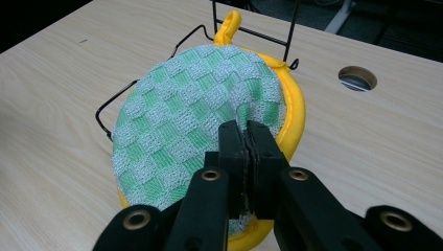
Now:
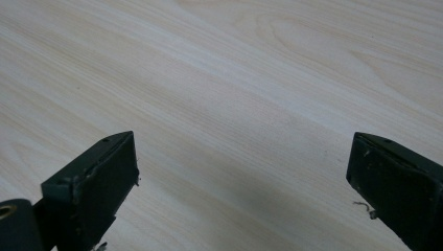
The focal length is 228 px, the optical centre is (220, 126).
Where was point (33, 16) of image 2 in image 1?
[72, 237]
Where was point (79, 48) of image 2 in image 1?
out of view
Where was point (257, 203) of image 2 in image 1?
out of view
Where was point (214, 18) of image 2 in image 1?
out of view
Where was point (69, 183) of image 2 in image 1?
on the gripper
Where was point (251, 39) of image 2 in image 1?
out of view
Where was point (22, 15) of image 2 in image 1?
[62, 234]
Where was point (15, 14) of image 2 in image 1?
[55, 232]
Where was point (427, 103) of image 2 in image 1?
out of view
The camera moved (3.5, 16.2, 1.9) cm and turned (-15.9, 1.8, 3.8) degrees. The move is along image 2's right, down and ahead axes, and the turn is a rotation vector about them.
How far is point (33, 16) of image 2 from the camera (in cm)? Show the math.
Match in image 1: (72, 237)
Lens distortion: small
Without the rotation = (72, 237) rotated by (15.9, -1.8, -3.8) degrees = (81, 177)
Disparity in y = 177 - 16 = 161 px
Pixels from centre = 177 - 126 = 51 px
Depth = (focal length · move down - pixels from centre · move ahead) / disparity = (228 · 16.2 - 51 · 1.9) / 161 = (3693.6 - 96.9) / 161 = 3596.7 / 161 = 22.3 cm
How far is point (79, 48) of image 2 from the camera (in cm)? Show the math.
Match in image 1: out of view, so can't triangulate
Depth by eye ≈ 20.2 cm
